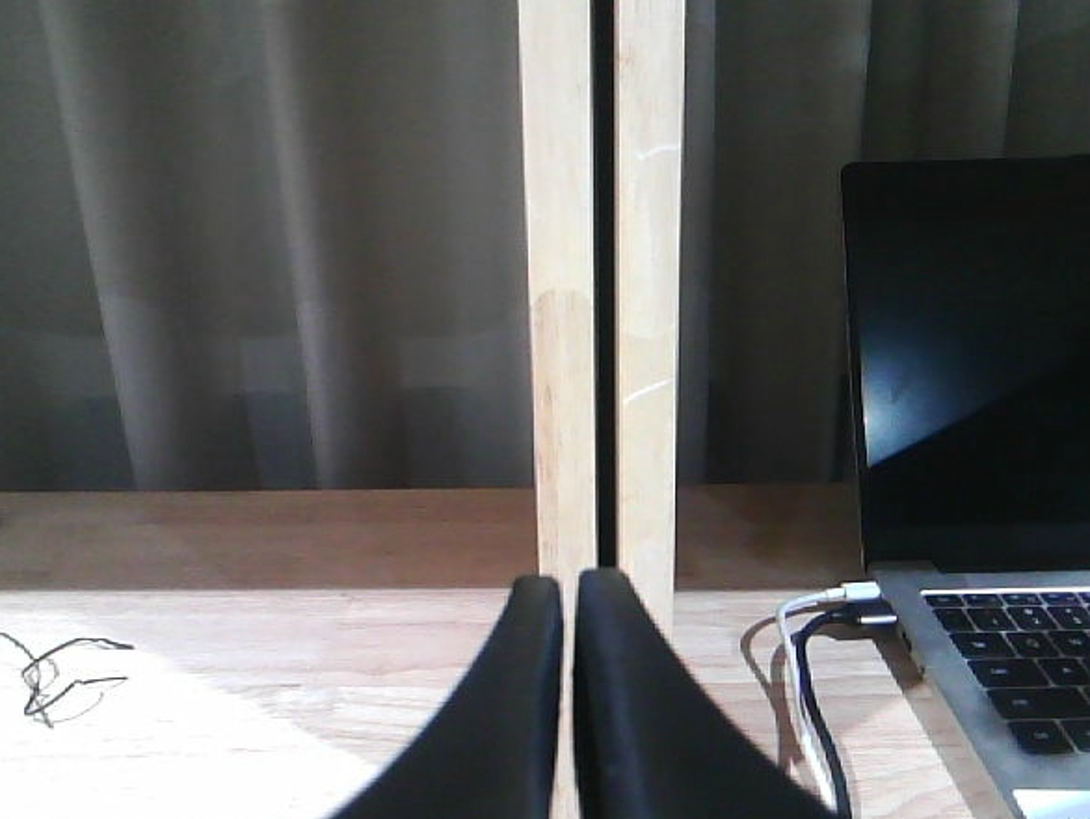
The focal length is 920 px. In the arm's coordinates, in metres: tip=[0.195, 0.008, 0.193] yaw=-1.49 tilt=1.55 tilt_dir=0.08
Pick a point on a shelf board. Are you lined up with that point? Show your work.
Shelf board: at (276, 726)
Going straight down, the gripper lands: below the picture
Gap right in the picture ≈ -0.128 m
Gap up in the picture ≈ 0.216 m
Picture right, in the arm's axes = (cos(yaw), sin(yaw)) = (cos(-1.49), sin(-1.49)) = (0.081, -0.997)
Picture up, in the arm's axes = (-sin(yaw), cos(yaw)) = (0.997, 0.081)
Move = gap right · picture right + gap up · picture up = -0.128 · (0.081, -0.997) + 0.216 · (0.997, 0.081) = (0.205, 0.145) m
Target = tip + move = (0.195, 0.008) + (0.205, 0.145) = (0.400, 0.153) m
Length of the move = √(0.205² + 0.145²) = 0.251 m
Lined up (within 0.02 m)? 0.251 ≥ 0.02, so no
